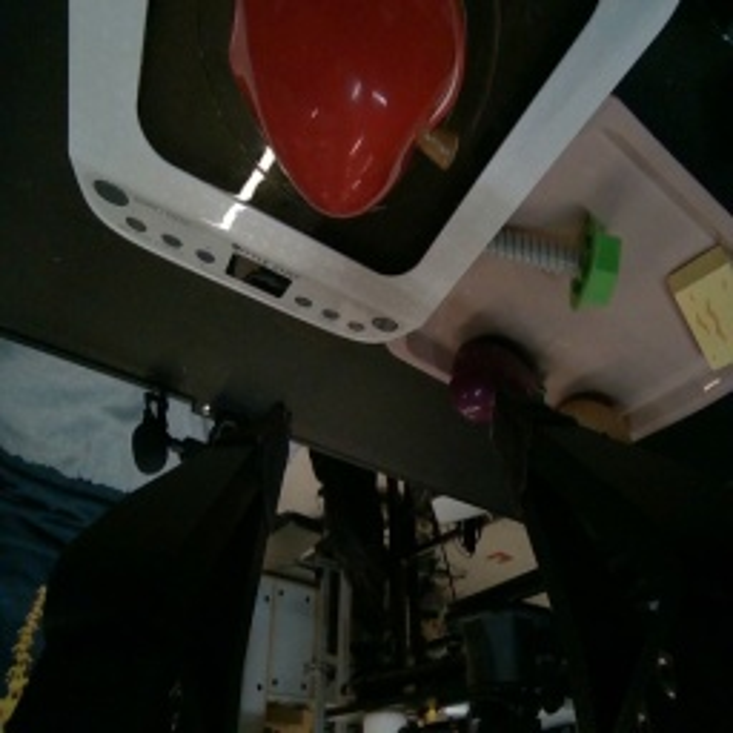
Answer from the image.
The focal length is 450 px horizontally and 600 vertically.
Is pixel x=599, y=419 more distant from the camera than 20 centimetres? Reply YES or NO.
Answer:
YES
